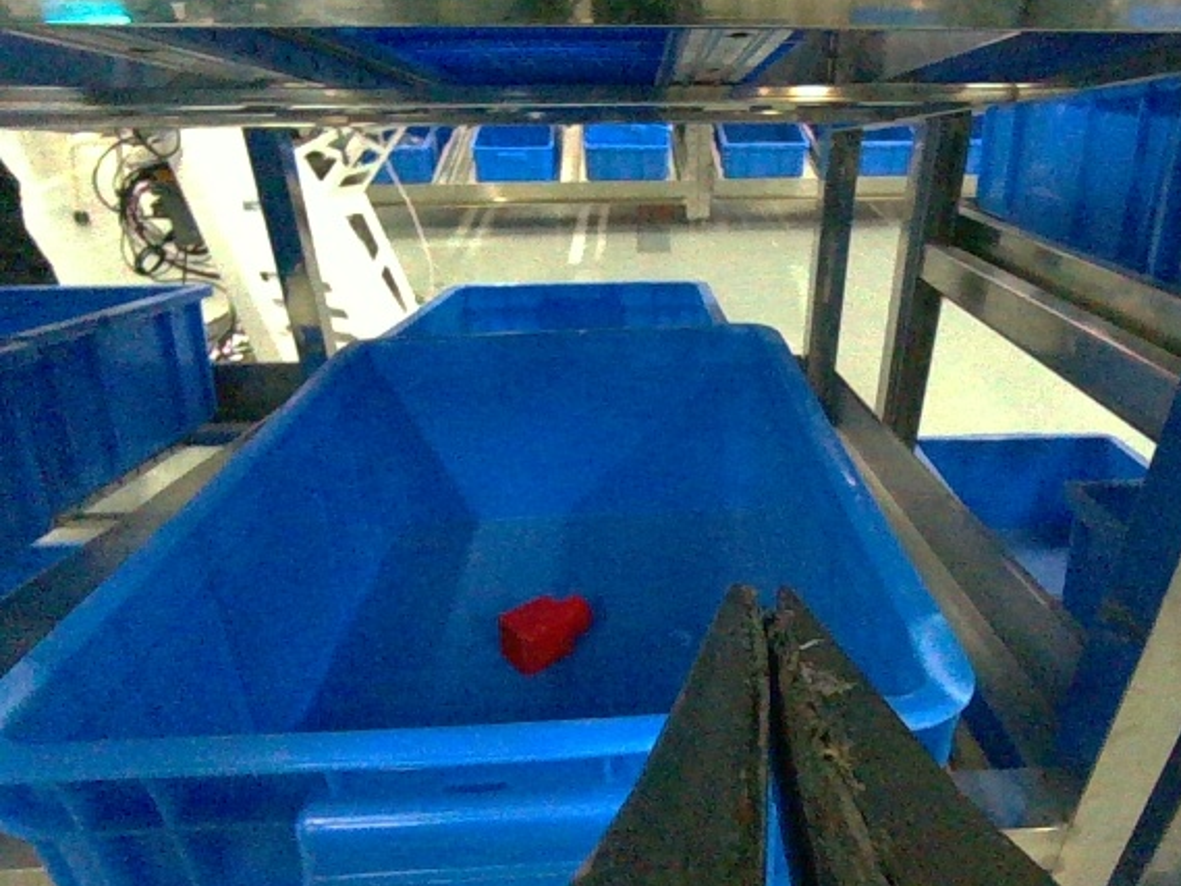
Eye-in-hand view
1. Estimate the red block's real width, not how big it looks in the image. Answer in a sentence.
For the red block, the width is 4.3 centimetres.
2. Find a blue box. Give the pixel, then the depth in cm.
[895, 629], 31.5 centimetres
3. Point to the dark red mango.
There isn't a dark red mango in this view.
